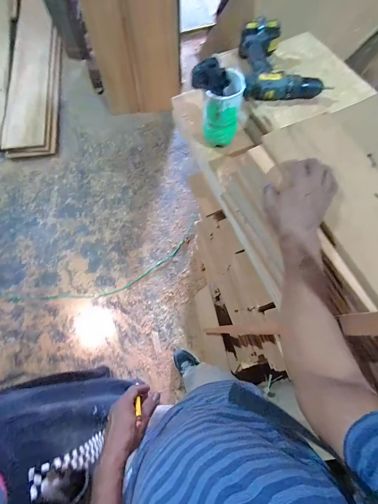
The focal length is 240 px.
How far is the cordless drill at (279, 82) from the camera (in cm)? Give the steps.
Endpoints: (245, 87), (330, 87)
Physical size ≈ 22.1 cm
Size in the image = 330 − 245 = 85 px
Depth = focal length × physical size ÷ size in the image = 240 × 22.1 ÷ 85 = 62.4 cm
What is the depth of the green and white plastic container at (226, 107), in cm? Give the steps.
Endpoints: (229, 68), (214, 147)
Physical size ≈ 20.1 cm
Size in the image = √((229 − 214)² + (147 − 68)²) = 80 px
Depth = focal length × physical size ÷ size in the image = 240 × 20.1 ÷ 80 = 60.3 cm
